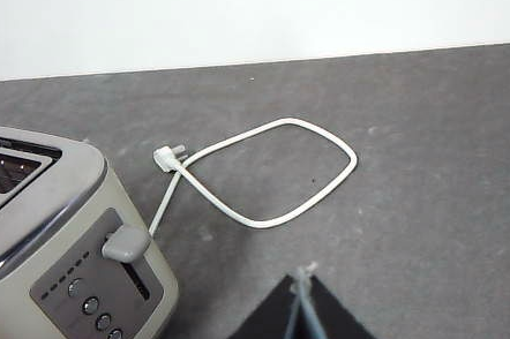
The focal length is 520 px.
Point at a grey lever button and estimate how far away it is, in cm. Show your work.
Position in the image: (127, 243)
Edge pixels: (107, 238), (146, 250)
Size in pixels = sqrt((146 - 107)^2 + (250 - 238)^2) = 41 px
Physical size: about 3.1 cm
Distance from the camera = focal length * physical size / size in pixels = 520 * 3.1 / 41 = 39.3 cm
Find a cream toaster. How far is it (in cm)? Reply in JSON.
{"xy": [34, 256], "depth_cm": 33.9}
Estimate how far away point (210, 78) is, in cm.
83.8
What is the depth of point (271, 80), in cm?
79.6
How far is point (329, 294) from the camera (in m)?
0.118
